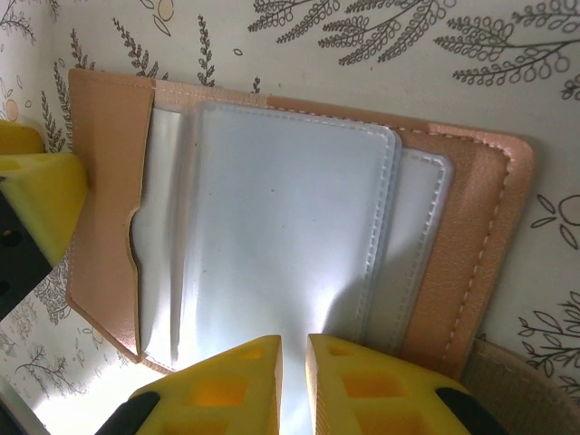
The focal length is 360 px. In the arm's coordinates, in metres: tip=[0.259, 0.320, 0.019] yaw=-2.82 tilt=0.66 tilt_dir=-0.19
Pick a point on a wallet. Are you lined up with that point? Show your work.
Wallet: at (446, 204)
Going straight down, the gripper lands at: (308, 342)
Offset right in the picture ≈ 0.034 m
Offset up in the picture ≈ 0.040 m
Picture right, in the arm's axes = (cos(yaw), sin(yaw)) = (cos(-2.82), sin(-2.82)) = (-0.949, -0.316)
Picture up, in the arm's axes = (-sin(yaw), cos(yaw)) = (0.316, -0.949)
Move = offset right · picture right + offset up · picture up = 0.034 · (-0.949, -0.316) + 0.040 · (0.316, -0.949) = (-0.020, -0.049) m
Target = tip + move = (0.259, 0.320) + (-0.020, -0.049) = (0.239, 0.271) m
Length of the move = √((-0.020)² + (-0.049)²) = 0.053 m
Lined up (within 0.02 m)? 0.053 ≥ 0.02, so no
